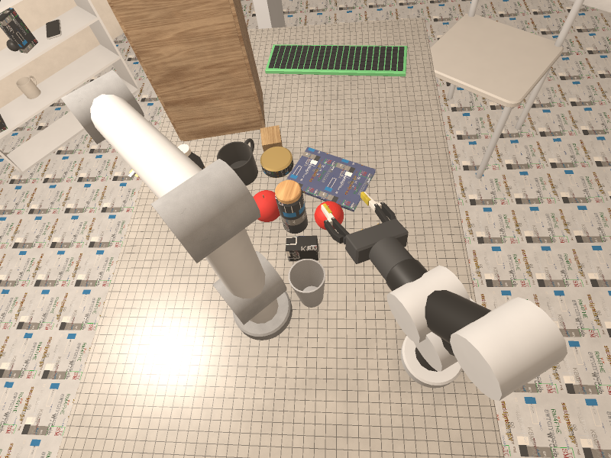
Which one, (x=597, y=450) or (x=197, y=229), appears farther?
(x=597, y=450)

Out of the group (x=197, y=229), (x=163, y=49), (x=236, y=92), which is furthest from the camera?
(x=236, y=92)

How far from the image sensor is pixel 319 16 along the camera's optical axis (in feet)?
8.692

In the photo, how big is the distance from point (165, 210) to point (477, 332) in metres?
0.393

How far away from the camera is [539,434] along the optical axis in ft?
4.359

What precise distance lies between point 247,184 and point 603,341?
1399mm

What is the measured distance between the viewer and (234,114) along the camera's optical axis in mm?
1097

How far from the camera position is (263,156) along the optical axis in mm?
1052

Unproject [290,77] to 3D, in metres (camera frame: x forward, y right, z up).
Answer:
(1.255, -0.047, 0.474)

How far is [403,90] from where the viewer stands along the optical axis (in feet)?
3.856

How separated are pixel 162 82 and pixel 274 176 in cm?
35.7

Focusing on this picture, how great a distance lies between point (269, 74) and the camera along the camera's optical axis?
1273 millimetres

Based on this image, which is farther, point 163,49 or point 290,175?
point 290,175

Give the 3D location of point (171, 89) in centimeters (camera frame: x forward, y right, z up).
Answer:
(100.5, -33.6, 34.9)

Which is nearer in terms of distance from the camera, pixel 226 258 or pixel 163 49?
pixel 226 258

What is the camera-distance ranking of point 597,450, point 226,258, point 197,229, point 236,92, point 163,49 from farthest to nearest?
point 597,450 > point 236,92 > point 163,49 > point 226,258 > point 197,229

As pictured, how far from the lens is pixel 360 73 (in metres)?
1.219

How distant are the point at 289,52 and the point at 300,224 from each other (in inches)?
26.30

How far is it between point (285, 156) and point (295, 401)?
59.1 cm

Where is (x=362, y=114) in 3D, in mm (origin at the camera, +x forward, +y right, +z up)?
(1143, 162, 327)

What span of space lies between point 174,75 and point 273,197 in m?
0.385

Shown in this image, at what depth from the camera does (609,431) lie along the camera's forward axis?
1314mm

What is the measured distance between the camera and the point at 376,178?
40.30 inches
